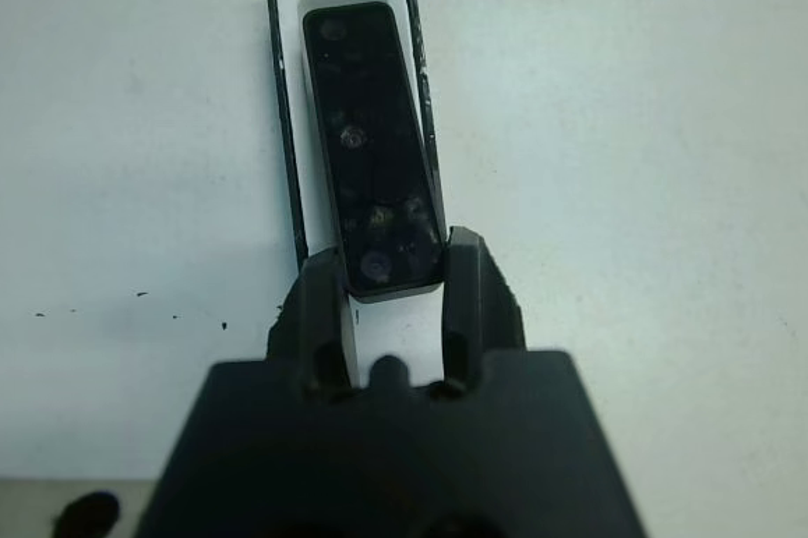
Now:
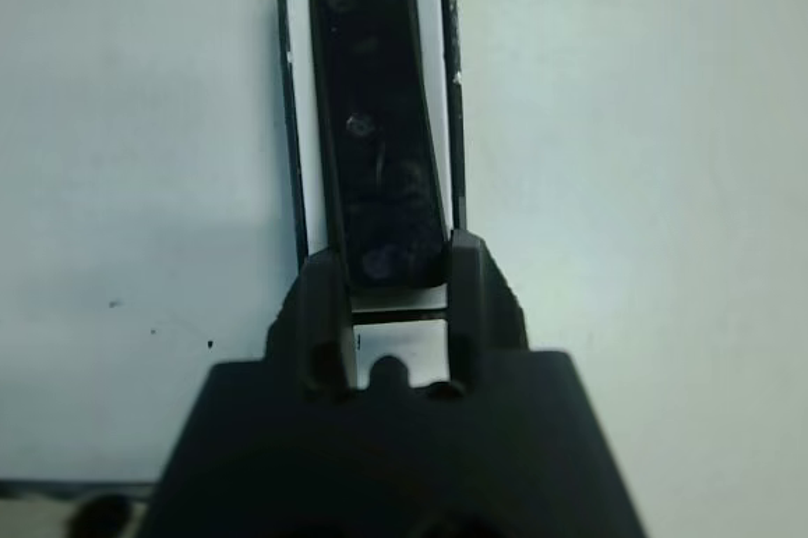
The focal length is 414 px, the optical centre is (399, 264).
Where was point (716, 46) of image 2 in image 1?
[656, 20]
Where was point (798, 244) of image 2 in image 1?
[765, 190]
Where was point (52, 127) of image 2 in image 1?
[84, 139]
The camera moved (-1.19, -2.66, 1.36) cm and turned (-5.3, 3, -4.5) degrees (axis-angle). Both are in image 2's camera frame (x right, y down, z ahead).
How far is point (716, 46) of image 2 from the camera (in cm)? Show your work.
Same point in image 1: (656, 20)
Lens distortion: small
With the camera's turn undone = (656, 20) rotated by (5.3, -3, 4.5) degrees = (661, -4)
Parallax in x = 661 - 716 = -55 px
Pixels from centre = 661 - 399 = 262 px
Depth = (focal length * move right - pixels from centre * move ahead) / parallax = (414 * (-1.19) - 262 * 1.36) / (-55) = (-492.66 - 356.32) / (-55) = -848.98 / (-55) = 15.4 cm
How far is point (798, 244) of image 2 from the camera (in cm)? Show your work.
Same point in image 1: (765, 190)
Lens distortion: small
With the camera's turn undone = (765, 190) rotated by (5.3, -3, 4.5) degrees = (740, 182)
Parallax in y = 182 - 244 = -62 px
Pixels from centre = 182 - 264 = -82 px
Depth = (focal length * move down - pixels from centre * move ahead) / parallax = (414 * (-2.66) - (-82) * 1.36) / (-62) = (-1101.24 - (-111.52)) / (-62) = -989.72 / (-62) = 16.0 cm
